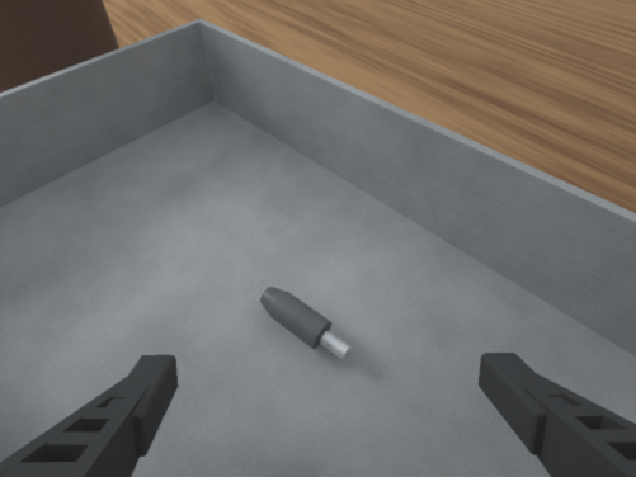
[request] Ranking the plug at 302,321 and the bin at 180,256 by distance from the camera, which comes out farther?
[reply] Probably the bin.
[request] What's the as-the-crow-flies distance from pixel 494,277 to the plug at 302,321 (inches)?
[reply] Around 3.2in.
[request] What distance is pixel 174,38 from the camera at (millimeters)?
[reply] 200mm or so.
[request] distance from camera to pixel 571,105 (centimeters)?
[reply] Maybe 24.9cm.
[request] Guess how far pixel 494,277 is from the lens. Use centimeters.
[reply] That's 16.3cm.
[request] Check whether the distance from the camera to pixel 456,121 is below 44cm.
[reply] Yes.
